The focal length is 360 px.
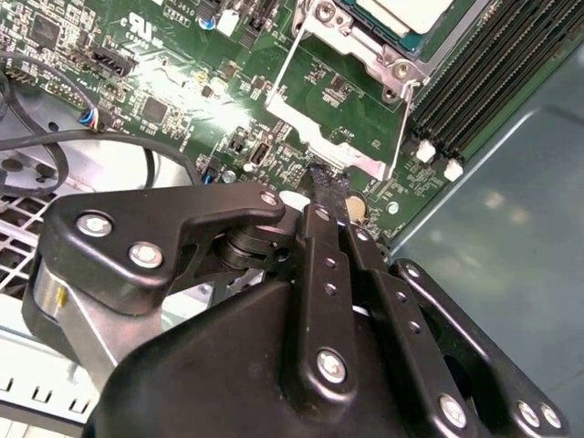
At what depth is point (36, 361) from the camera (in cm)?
17.3

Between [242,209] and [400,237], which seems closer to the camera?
[242,209]

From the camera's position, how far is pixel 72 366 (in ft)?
0.574

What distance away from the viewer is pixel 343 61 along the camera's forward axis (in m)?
0.179

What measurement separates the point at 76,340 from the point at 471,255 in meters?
0.170

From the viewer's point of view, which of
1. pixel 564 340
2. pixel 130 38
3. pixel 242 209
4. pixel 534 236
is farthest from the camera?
pixel 130 38

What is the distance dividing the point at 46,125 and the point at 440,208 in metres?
0.235

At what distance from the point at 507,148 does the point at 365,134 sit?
0.244 ft

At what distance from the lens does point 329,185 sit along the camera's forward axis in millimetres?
158

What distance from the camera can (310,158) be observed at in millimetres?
207

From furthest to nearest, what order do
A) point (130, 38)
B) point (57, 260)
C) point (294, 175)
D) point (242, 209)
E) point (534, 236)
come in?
point (294, 175) > point (130, 38) > point (534, 236) > point (242, 209) > point (57, 260)

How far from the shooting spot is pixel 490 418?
0.270 feet

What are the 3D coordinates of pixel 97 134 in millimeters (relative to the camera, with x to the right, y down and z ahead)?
(-100, -43, 187)

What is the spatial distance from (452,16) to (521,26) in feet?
0.113

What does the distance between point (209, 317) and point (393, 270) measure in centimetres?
7.1

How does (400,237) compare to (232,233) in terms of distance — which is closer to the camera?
(232,233)

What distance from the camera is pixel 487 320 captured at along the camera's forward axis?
153 millimetres

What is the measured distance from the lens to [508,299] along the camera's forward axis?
0.490ft

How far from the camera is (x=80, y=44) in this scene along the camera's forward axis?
0.172 metres

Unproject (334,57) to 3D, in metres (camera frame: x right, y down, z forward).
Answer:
(0.022, -0.079, 0.178)

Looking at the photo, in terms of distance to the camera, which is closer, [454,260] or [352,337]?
[352,337]

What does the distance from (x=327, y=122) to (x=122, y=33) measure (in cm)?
10.9

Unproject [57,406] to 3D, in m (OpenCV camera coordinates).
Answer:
(-0.124, 0.101, 0.190)
